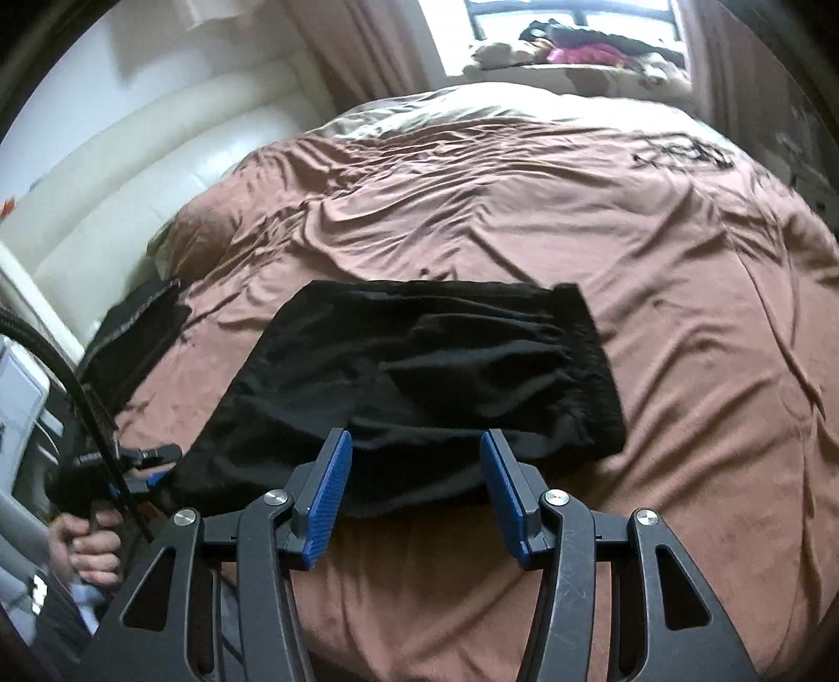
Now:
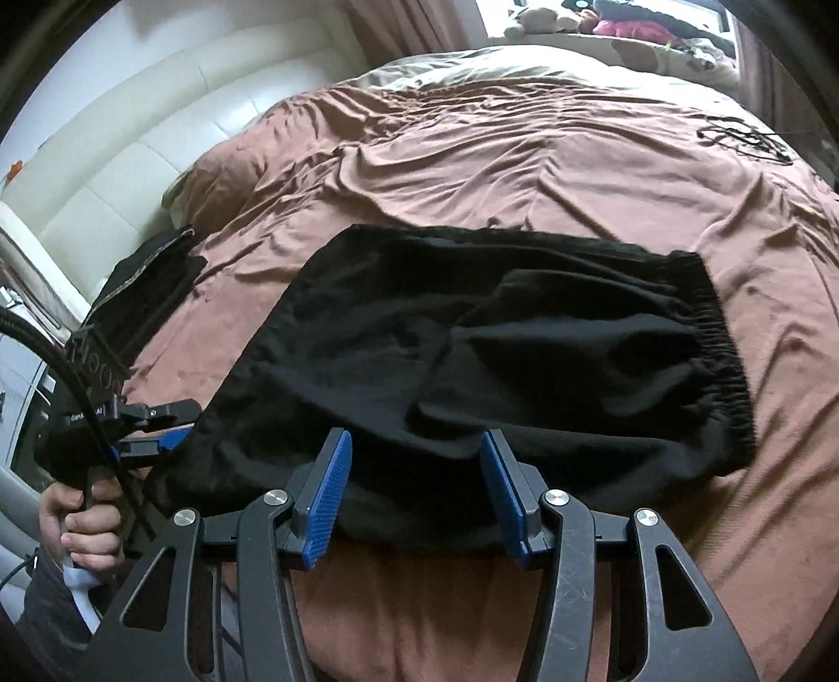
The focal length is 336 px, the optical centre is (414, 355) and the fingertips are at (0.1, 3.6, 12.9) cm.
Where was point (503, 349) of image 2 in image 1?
[409, 376]
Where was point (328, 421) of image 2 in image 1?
[295, 436]
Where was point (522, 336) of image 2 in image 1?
[422, 366]
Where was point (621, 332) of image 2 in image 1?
[496, 355]
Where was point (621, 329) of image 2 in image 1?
[497, 353]
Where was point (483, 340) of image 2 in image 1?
[396, 371]
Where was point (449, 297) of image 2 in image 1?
[381, 339]
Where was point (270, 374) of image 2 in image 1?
[250, 404]
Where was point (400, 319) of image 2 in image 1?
[346, 358]
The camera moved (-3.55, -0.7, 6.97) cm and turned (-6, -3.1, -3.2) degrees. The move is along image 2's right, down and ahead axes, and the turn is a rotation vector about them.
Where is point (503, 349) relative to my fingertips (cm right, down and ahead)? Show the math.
In image 1: (409, 376)
Lens distortion: small
With the camera's turn undone = (409, 376) rotated by (6, 3.1, 3.2) degrees = (427, 341)
Shift in x = 427 - 503 = -76 px
Pixels from centre = 427 - 414 = 13 px
Depth = (focal length * move right - pixels from centre * move ahead) / shift = (336 * (-3.55) - 13 * 6.97) / (-76) = (-1192.8 - 90.61) / (-76) = -1283.41 / (-76) = 16.9 cm
Right of the camera = (x - centre x) * depth / focal length = (503 - 414) * 16.9 / 336 = 4.5 cm
Down from the camera = (y - centre y) * depth / focal length = (349 - 355) * 16.9 / 336 = -0.3 cm
From the fingertips = (right, down, depth) - fingertips = (4.5, -0.3, 16.9) - (0.1, 3.6, 12.9) = (4.4, -3.9, 4.0) cm
Between the fingers? no
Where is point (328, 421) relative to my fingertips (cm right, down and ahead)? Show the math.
In image 1: (295, 436)
Lens distortion: too large to triangulate
Depth: about 19.1 cm
Right of the camera: about -5.1 cm
Down from the camera: about 3.8 cm
From the fingertips = (right, down, depth) - fingertips = (-5.1, 3.8, 19.1) - (0.1, 3.6, 12.9) = (-5.2, 0.2, 6.2) cm
Between the fingers? no
